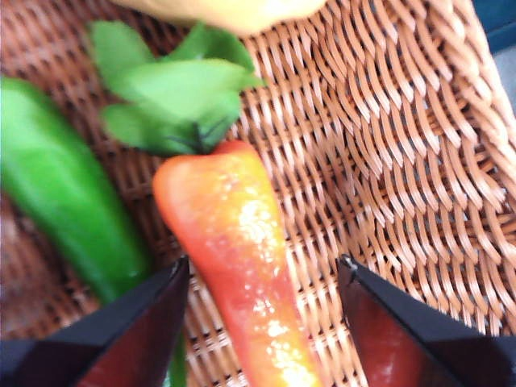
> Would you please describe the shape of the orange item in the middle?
It is long and roughly cylindrical, with a rounded top end.
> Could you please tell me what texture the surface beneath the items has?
Woven, like wicker
> The gripper should point straight at the carrot at (237, 249). How far must it move in each in-plane direction?
It needs 0.8 centimeters to the left and 1.7 centimeters up.
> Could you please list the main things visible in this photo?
A toy-like carrot with green leaves, a long green item, part of a yellow item, a wicker basket and dark gripper fingers
